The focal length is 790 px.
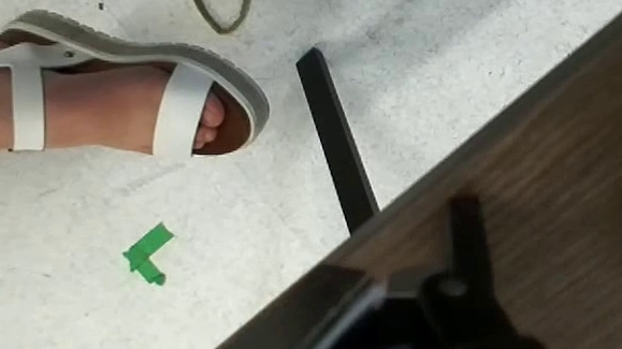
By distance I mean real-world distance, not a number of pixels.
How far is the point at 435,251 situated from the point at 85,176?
93.3cm

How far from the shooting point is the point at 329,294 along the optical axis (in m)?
0.120

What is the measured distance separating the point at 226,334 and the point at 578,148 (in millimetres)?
974

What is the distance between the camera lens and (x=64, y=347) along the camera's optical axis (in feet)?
3.785

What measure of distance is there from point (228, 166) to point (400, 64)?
0.258 m

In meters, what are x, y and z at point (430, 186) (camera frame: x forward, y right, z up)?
(0.179, 0.027, -0.003)

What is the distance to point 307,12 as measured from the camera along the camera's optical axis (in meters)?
0.920

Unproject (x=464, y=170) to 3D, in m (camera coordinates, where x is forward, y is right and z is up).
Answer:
(0.173, 0.034, 0.001)

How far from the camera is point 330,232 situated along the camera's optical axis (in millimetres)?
1009

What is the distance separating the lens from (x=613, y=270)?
16.7cm

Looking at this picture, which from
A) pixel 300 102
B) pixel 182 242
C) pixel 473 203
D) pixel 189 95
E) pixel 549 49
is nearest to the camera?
pixel 473 203

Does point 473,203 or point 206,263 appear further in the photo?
point 206,263

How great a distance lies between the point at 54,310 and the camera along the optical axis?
113.7 cm

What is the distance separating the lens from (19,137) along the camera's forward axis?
0.670 metres

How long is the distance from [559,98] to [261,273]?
35.86 inches

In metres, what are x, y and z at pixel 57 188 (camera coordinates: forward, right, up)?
(1.072, -0.316, -0.017)

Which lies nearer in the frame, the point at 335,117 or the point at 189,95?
the point at 189,95

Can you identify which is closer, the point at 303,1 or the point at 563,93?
the point at 563,93

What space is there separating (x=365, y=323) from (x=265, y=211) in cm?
90.8

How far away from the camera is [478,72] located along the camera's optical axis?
0.880 meters

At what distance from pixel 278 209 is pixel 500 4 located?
1.241ft

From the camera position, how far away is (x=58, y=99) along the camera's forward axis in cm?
66.6

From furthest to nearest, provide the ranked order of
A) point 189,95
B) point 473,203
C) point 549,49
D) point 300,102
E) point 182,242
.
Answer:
1. point 182,242
2. point 300,102
3. point 549,49
4. point 189,95
5. point 473,203
